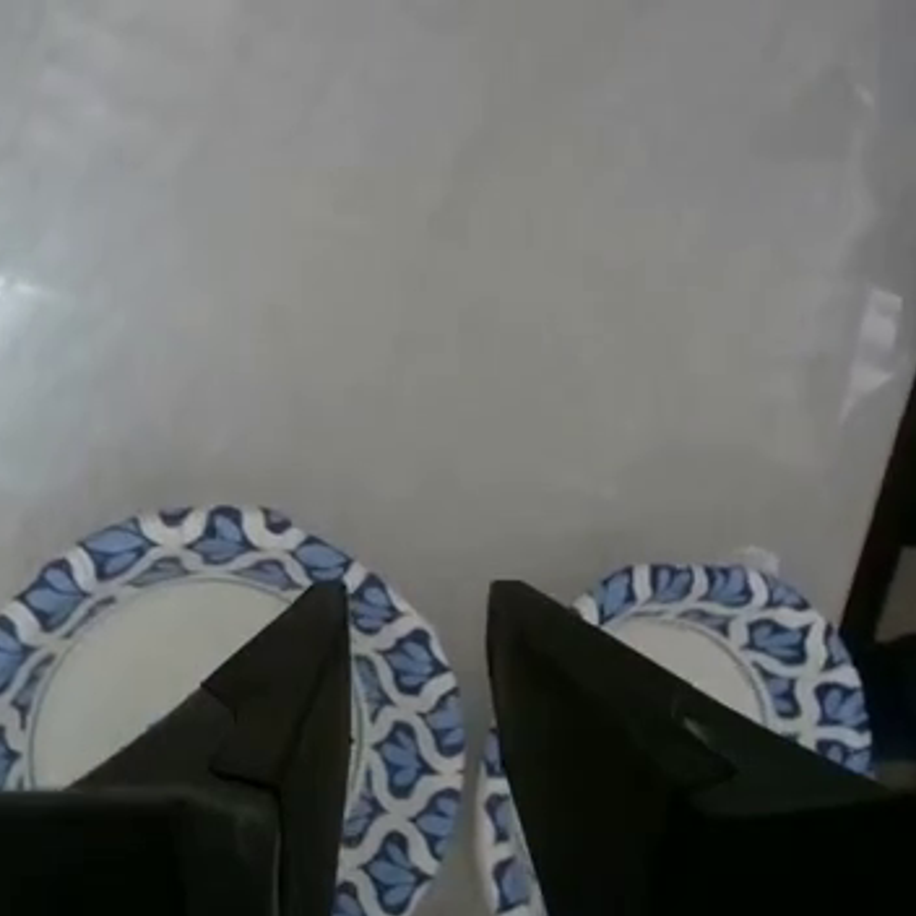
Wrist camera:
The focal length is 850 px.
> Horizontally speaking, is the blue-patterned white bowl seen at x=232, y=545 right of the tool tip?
No
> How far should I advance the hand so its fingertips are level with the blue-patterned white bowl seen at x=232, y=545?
Approximately 17.9 cm
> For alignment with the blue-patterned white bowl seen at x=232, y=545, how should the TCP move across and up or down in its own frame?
5.0 cm to the left; 7.1 cm down
